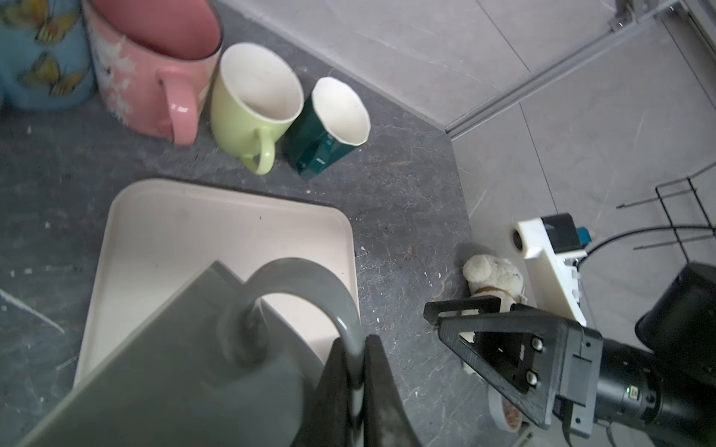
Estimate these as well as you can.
[request] If the photo were rotated 180 degrees, which side of the dark teal mug located at <322, 129> would the pink mug located at <177, 38> be on, right or left?
[reply] Right.
[request] Two claims: the pink mug located at <177, 38> is to the left of the dark teal mug located at <322, 129>, or the pink mug located at <177, 38> is to the right of the dark teal mug located at <322, 129>, from the camera's view. Which direction appears in the false claim: right or left?
[reply] Right.
